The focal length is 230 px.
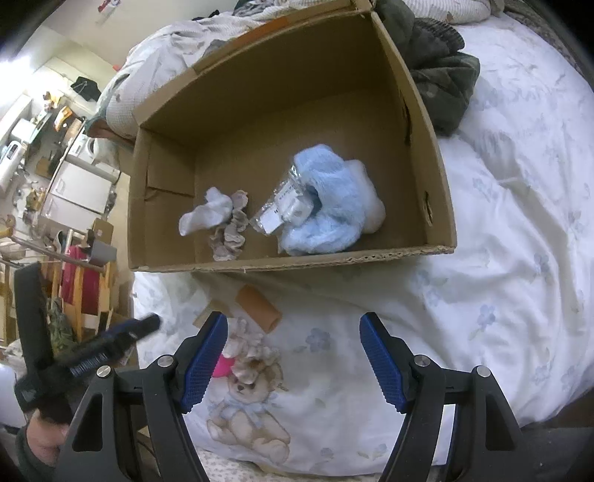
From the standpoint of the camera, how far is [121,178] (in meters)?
1.990

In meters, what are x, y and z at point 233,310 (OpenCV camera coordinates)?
(-0.066, 0.058, 0.236)

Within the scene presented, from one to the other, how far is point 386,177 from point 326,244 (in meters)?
0.087

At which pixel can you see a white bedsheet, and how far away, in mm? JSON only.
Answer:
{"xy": [482, 297], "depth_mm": 136}

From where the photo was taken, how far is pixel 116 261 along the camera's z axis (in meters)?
1.453

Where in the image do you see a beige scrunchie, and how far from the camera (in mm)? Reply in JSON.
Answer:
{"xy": [230, 234], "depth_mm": 244}

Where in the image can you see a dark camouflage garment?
(438, 73)

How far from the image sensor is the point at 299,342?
19.8 cm

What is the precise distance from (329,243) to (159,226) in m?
0.205

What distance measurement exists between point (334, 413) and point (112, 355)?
0.188m

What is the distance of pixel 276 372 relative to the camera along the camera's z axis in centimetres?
20.0

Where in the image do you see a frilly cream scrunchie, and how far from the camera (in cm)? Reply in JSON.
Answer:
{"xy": [253, 355], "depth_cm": 18.7}

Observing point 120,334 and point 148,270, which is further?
point 148,270

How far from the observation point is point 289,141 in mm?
229

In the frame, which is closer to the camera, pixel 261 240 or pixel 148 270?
pixel 148 270

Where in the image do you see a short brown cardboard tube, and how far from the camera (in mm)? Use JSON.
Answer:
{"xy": [257, 308], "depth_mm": 222}

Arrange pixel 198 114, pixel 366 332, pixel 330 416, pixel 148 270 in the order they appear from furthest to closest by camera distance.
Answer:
pixel 198 114 > pixel 148 270 > pixel 330 416 > pixel 366 332

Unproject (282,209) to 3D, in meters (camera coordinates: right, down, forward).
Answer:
(-0.010, -0.039, 0.184)

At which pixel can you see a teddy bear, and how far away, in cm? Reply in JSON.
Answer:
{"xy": [244, 419], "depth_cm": 19.4}

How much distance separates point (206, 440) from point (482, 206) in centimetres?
40.8

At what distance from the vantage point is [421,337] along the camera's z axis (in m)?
0.154

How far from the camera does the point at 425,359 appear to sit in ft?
0.237

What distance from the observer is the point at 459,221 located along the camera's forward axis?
0.160 metres
